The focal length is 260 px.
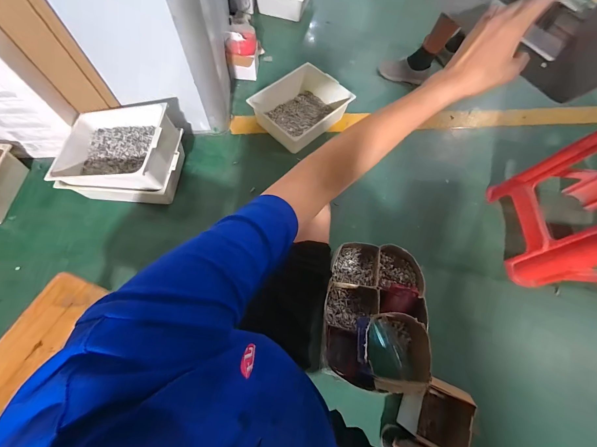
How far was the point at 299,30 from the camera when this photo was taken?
1476 mm

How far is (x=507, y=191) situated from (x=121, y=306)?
1.189 m

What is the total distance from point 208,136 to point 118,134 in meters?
0.312

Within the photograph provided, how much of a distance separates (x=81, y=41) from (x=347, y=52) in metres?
1.155

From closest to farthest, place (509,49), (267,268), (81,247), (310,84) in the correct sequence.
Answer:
1. (267,268)
2. (509,49)
3. (81,247)
4. (310,84)

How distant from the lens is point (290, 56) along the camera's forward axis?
1.417m

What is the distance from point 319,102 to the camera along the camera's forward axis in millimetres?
1201

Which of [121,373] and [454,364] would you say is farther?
[454,364]

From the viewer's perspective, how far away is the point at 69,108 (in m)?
0.889

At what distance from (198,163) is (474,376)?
4.150ft

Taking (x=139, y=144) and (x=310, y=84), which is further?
(x=310, y=84)

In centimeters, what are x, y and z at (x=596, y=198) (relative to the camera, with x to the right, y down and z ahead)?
(112.3, -9.3, 98.2)

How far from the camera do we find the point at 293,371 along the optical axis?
1.294 feet

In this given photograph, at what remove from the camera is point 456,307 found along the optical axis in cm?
96.3

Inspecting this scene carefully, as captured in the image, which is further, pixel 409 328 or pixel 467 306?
pixel 467 306

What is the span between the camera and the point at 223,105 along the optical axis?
100.4cm

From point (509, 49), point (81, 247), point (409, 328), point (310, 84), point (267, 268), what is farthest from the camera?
point (310, 84)

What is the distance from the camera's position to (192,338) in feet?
0.596

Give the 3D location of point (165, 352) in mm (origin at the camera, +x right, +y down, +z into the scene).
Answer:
(-88, 85, 169)

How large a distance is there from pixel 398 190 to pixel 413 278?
1.746ft

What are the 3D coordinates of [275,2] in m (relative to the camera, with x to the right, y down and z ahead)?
(-0.124, -1.194, 1.397)

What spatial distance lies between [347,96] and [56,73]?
99.6 centimetres

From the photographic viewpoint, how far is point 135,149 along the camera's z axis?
0.891 meters
